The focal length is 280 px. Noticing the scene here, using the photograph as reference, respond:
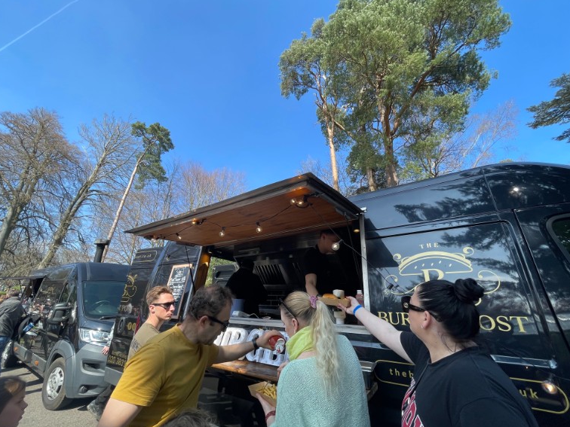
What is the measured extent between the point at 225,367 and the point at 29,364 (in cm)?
691

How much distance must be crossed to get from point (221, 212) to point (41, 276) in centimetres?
901

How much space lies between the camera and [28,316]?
21.4ft

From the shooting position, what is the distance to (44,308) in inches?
273

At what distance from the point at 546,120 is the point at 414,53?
23.8ft

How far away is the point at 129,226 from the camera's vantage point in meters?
22.5

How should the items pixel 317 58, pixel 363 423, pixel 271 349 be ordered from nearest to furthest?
pixel 363 423, pixel 271 349, pixel 317 58

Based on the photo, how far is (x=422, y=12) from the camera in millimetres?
12669

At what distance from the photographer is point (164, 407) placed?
166 cm

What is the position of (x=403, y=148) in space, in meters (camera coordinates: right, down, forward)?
(5.93, -3.24, 13.98)

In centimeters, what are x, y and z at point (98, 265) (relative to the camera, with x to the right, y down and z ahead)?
(-446, 124, 654)

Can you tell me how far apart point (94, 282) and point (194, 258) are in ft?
10.9

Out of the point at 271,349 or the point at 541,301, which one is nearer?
the point at 541,301

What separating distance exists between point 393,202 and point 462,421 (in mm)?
1756

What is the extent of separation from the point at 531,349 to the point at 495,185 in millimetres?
1107

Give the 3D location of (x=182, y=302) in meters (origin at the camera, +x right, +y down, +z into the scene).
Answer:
(-1.43, 1.24, 3.84)

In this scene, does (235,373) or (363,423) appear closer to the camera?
(363,423)

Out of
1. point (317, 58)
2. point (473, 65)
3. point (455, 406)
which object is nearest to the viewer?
point (455, 406)

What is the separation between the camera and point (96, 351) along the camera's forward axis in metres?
4.77

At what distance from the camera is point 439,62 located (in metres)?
12.8

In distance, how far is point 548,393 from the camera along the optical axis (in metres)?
1.57

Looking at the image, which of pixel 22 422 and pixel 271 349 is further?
pixel 22 422

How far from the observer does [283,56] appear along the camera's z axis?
63.3 feet
